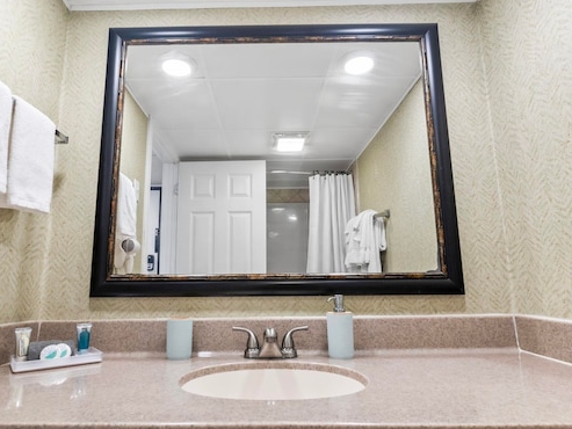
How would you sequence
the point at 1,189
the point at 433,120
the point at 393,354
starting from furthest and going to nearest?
the point at 433,120 → the point at 393,354 → the point at 1,189

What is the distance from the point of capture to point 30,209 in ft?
3.25

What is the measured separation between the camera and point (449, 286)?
1.24 metres

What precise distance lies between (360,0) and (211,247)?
1098mm

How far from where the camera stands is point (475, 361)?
1060mm

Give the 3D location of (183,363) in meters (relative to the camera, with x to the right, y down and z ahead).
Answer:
(-0.30, 0.43, 1.03)

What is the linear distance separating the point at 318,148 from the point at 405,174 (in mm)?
324

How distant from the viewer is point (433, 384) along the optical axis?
0.81 m

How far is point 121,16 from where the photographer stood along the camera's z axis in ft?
4.58

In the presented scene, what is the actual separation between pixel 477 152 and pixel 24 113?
1473 millimetres

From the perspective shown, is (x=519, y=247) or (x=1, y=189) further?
(x=519, y=247)

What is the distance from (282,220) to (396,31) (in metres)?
0.84

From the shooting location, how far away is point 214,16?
141cm

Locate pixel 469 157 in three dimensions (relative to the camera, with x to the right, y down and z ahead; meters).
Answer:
(0.65, -0.21, 1.36)

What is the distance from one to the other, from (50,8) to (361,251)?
4.64ft

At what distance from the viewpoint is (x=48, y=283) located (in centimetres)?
120

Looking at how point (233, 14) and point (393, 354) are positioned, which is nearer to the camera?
point (393, 354)

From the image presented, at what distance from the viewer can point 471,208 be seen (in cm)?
132

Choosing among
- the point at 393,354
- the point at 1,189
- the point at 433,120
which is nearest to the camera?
the point at 1,189

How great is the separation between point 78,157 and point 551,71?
1531 millimetres

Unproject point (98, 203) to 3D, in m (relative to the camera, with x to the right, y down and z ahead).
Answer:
(-0.66, -0.04, 1.24)

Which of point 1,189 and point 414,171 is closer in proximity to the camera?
point 1,189

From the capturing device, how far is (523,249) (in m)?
1.22
